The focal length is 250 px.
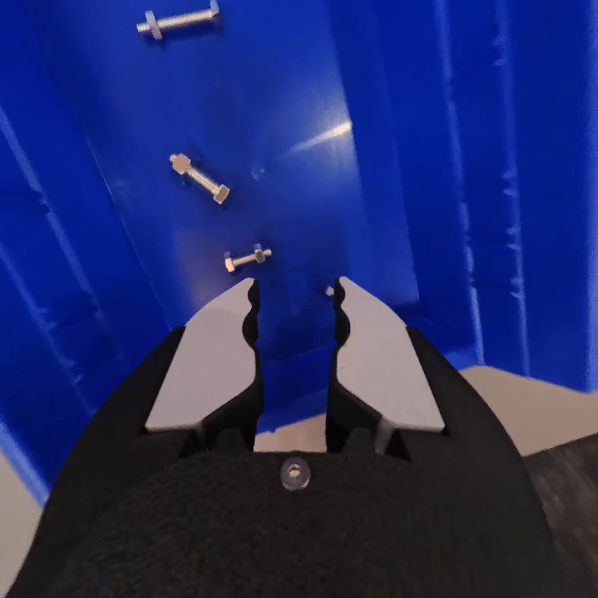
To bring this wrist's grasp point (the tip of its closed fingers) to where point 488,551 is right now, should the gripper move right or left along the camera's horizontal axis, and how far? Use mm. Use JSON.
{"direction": "right", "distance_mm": 31}

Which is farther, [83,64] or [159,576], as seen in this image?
[83,64]

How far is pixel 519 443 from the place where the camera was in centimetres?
24.3

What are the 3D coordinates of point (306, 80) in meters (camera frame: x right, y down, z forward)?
(0.004, -0.134, 0.154)

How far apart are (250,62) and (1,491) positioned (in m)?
0.354

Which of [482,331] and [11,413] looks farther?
[482,331]

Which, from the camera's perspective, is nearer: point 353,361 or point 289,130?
point 353,361

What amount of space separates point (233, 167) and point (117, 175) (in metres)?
0.070

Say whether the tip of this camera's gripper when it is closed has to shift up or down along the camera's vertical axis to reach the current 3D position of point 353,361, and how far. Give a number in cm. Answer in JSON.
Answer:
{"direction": "down", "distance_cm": 2.9}

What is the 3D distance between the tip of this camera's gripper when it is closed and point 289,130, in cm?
9.8

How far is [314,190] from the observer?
169mm

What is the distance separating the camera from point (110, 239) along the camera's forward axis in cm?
14.4

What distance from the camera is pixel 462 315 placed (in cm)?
15.5

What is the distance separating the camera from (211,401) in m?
0.066

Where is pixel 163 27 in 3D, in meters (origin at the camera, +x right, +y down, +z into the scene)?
(-0.073, -0.147, 0.135)

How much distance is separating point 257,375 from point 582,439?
0.465 m

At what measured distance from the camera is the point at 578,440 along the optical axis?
314mm

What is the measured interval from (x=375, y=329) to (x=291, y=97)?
0.502ft

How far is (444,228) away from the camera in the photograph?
0.483 feet

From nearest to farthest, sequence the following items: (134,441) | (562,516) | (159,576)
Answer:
1. (159,576)
2. (134,441)
3. (562,516)

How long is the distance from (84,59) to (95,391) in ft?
0.584

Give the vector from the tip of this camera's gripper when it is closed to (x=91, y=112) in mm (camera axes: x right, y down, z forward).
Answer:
(-119, -98, 2)

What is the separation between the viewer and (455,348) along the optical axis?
0.156 meters

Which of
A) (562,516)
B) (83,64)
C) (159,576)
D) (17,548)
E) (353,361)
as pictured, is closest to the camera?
(159,576)

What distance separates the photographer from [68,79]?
140 millimetres

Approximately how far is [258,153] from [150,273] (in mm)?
106

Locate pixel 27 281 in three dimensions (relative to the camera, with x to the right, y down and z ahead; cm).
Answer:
(-10.1, -0.7, 9.4)
